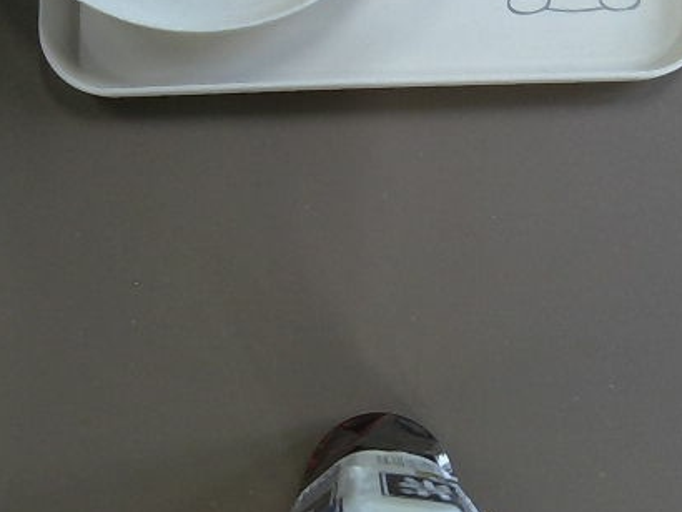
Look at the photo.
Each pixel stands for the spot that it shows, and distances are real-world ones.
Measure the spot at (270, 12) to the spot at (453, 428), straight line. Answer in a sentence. The segment joining the spot at (270, 12) and the spot at (453, 428) has a length of 0.203 m.
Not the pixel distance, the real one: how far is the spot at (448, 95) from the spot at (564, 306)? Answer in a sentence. A straight line from the spot at (448, 95) to the spot at (564, 306) would be 0.110 m long.
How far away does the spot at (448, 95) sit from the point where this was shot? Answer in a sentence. The estimated depth of the spot at (448, 95) from the camera is 0.357 m.
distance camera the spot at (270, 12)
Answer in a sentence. The spot at (270, 12) is at a depth of 0.345 m.
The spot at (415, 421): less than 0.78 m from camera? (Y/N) Y
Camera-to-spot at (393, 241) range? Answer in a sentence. Judging by eye, the spot at (393, 241) is 0.352 m from the camera.
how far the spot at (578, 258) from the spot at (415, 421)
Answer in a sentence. The spot at (415, 421) lies at a distance from the spot at (578, 258) of about 0.104 m.
